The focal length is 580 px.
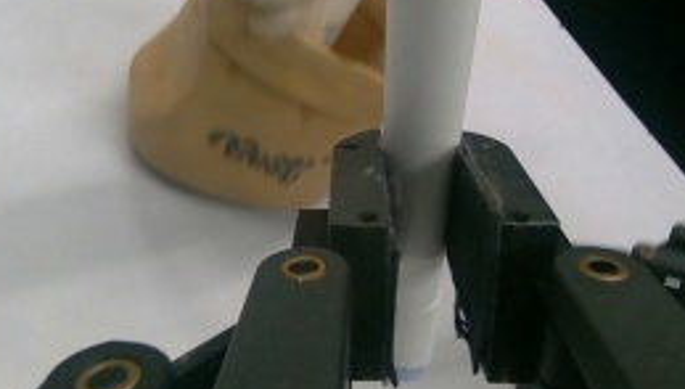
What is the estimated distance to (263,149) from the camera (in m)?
0.18

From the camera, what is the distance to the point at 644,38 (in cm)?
81.5

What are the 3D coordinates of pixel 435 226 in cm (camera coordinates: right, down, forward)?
(1.8, 0.6, 11.0)

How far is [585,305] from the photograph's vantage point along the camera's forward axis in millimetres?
65

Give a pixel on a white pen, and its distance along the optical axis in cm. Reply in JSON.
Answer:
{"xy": [437, 54], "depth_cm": 8.7}

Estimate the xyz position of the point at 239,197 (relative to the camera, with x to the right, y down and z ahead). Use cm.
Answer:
(-3.5, 0.1, 19.8)

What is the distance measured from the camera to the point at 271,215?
216mm

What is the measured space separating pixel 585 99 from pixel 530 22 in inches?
3.20

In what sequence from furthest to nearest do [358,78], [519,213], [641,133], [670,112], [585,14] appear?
[585,14] > [670,112] > [641,133] > [358,78] > [519,213]

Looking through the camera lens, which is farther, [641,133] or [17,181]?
[641,133]

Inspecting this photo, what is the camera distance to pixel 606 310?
0.210 ft

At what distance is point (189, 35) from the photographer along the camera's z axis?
0.554 feet

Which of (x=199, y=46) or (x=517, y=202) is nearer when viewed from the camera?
(x=517, y=202)

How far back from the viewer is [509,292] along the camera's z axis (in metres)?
0.08

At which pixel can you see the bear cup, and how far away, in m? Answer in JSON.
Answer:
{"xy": [247, 104], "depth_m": 0.167}

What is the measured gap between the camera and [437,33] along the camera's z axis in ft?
0.28

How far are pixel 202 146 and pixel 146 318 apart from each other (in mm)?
54

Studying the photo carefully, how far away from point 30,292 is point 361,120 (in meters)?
0.10

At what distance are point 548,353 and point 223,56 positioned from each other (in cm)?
11.9
